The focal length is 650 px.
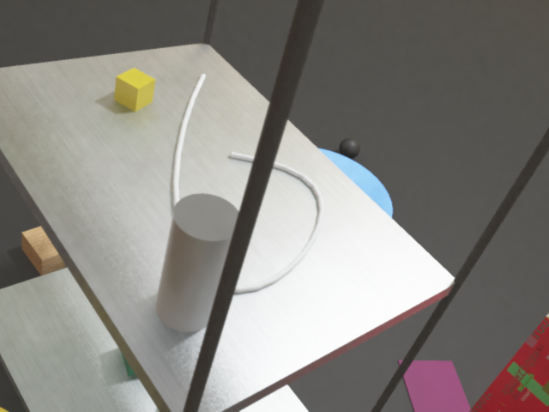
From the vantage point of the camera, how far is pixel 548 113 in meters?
1.586

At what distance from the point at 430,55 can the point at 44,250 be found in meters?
1.172

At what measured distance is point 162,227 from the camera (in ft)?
1.660

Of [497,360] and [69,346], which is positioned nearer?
[69,346]

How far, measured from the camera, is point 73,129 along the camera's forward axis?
1.867 feet

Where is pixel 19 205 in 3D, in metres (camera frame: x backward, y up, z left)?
(-0.935, 0.001, 0.363)

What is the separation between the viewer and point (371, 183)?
1150mm

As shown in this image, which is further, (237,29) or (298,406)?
(237,29)

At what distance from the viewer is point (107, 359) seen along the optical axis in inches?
30.19

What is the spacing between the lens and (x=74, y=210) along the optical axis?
49.7 centimetres

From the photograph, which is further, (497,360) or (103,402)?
(497,360)

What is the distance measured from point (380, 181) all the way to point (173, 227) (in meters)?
0.845

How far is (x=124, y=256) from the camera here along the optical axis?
476 mm

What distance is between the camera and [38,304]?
80.1 cm

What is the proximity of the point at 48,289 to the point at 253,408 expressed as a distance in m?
0.297

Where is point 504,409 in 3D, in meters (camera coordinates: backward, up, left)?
(-0.698, -0.223, -0.253)

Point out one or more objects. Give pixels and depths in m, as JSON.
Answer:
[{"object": "cylinder", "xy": [194, 260], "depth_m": 0.393}, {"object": "block", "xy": [134, 89], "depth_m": 0.597}, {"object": "ball", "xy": [349, 148], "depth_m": 1.195}]

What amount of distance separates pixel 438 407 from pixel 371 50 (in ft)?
3.287
